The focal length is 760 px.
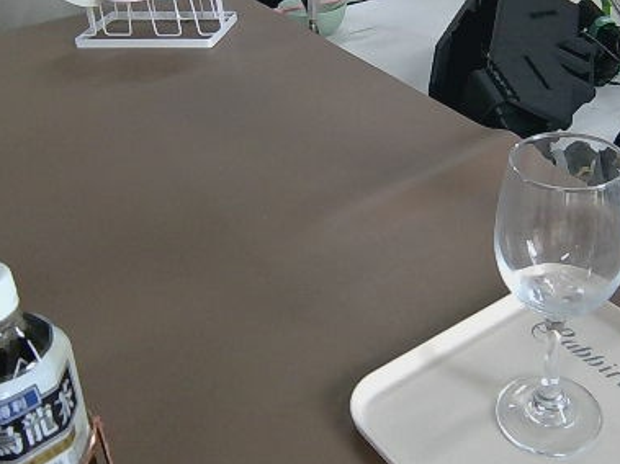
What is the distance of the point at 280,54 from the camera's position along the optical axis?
1108 mm

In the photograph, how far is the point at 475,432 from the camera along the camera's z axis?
502 mm

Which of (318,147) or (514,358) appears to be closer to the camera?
(514,358)

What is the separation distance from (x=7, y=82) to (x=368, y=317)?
0.76 m

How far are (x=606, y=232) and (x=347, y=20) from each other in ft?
3.93

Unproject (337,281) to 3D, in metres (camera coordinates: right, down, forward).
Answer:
(0.024, 0.042, 0.652)

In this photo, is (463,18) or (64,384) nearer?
(64,384)

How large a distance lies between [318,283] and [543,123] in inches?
16.42

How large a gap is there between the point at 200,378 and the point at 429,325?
0.582 feet

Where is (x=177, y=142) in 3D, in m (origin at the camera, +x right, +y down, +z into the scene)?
(-0.155, -0.106, 0.903)

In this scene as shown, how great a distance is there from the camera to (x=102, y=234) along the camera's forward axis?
29.76 inches

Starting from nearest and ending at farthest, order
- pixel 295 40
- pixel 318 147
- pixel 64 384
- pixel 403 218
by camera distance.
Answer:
pixel 64 384
pixel 403 218
pixel 318 147
pixel 295 40

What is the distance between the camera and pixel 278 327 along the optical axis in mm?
612

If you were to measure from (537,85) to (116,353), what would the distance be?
582 mm

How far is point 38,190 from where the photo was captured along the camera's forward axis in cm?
84.4

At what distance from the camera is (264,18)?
125.1 centimetres

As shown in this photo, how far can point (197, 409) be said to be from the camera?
55.3 centimetres

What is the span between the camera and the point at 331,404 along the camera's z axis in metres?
0.54

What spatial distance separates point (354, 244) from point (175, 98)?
42.6 cm

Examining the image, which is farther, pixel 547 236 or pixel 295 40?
pixel 295 40

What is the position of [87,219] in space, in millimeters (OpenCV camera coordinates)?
(-222, -13, 782)

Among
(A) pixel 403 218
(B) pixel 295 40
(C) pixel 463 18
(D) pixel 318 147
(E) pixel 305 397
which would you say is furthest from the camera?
(B) pixel 295 40

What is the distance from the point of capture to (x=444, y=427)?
0.51 m
